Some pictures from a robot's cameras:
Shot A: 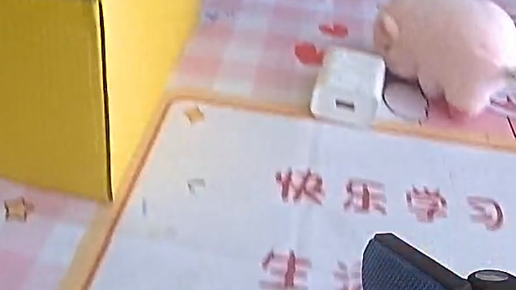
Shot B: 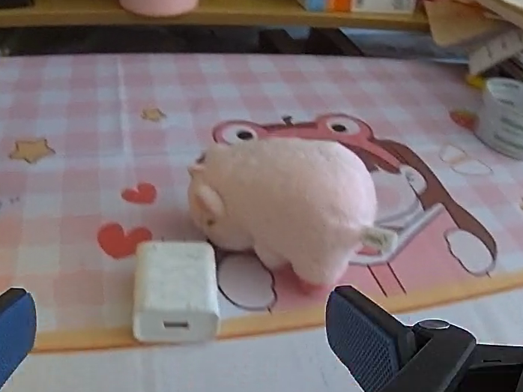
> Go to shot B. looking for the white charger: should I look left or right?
left
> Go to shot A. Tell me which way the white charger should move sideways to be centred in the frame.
left
